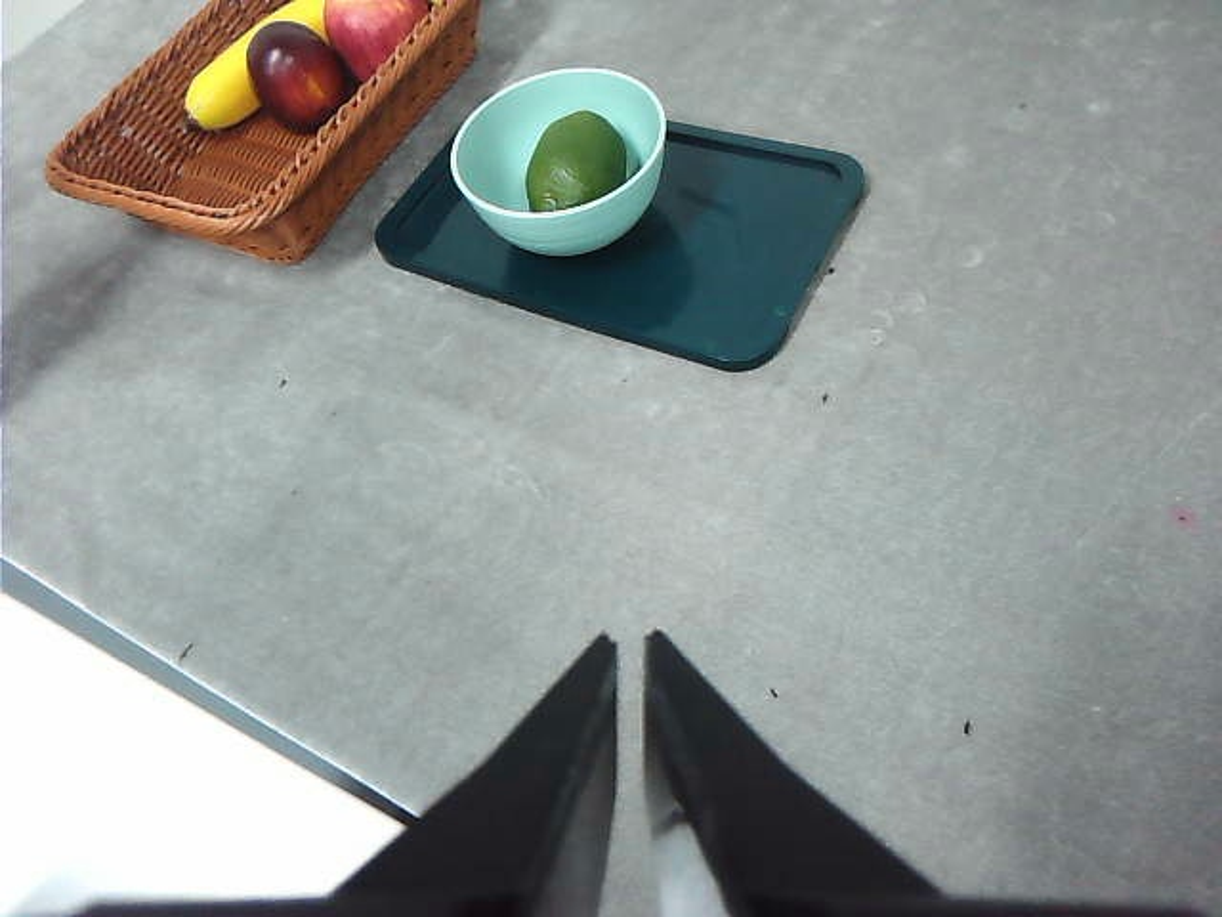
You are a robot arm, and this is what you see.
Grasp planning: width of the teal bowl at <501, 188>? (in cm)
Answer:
11 centimetres, roughly.
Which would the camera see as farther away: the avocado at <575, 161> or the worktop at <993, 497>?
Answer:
The farther one is the avocado.
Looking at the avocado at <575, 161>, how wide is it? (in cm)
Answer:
Probably around 5 centimetres.
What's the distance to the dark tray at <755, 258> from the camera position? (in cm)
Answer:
Its depth is about 48 centimetres.
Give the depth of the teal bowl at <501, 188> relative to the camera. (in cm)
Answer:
It's about 49 centimetres away.
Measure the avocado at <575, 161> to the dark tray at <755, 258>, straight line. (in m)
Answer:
Roughly 0.11 metres.
